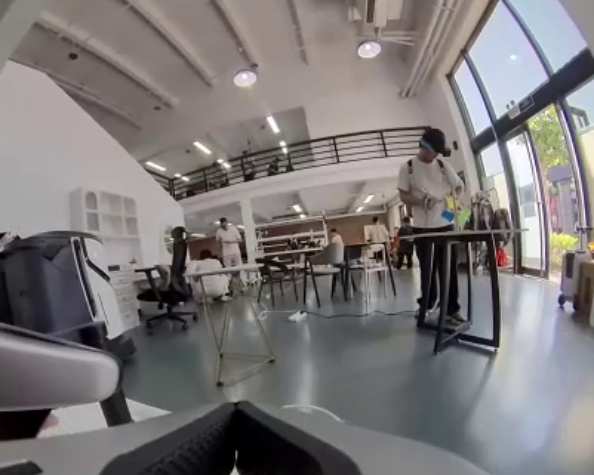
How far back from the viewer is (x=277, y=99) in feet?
20.086

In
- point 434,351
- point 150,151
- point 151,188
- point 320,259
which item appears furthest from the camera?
point 150,151

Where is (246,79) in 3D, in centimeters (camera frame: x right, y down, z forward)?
(-93.0, -361.5, 466.2)

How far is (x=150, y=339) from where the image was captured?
68.38 inches

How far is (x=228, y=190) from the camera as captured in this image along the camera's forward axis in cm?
603.2

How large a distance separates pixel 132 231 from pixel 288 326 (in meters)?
2.623

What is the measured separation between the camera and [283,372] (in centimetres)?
119.0

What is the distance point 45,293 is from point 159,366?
92.7 centimetres

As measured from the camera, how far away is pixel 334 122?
6.074m

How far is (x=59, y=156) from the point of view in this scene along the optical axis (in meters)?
1.799

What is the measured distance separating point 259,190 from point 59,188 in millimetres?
4594

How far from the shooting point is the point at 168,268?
206.3 centimetres

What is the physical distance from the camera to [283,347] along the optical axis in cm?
155.9

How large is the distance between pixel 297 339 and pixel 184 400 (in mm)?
1013

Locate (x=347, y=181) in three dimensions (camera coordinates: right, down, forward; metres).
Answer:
(1.275, -1.418, 5.857)

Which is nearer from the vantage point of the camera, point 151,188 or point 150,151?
point 151,188

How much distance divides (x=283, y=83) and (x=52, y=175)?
6.092m

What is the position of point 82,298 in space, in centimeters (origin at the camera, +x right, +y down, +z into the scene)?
(-132.8, 32.5, 95.5)

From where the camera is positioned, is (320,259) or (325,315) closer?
(325,315)

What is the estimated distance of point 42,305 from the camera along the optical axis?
0.710 metres

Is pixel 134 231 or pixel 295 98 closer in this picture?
pixel 134 231

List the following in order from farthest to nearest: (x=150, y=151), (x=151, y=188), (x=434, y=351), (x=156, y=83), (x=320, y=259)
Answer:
(x=150, y=151) > (x=156, y=83) > (x=151, y=188) > (x=320, y=259) > (x=434, y=351)

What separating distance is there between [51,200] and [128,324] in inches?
70.54
